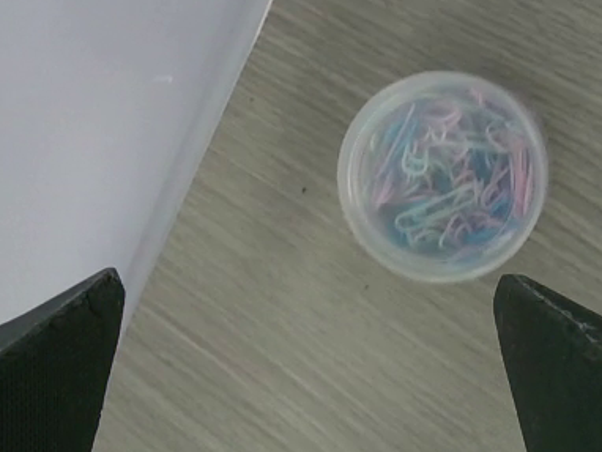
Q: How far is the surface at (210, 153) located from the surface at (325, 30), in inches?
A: 2.8 in
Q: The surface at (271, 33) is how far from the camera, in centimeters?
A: 24.8 cm
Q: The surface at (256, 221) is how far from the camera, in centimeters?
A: 26.0 cm
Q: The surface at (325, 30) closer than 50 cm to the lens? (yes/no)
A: Yes
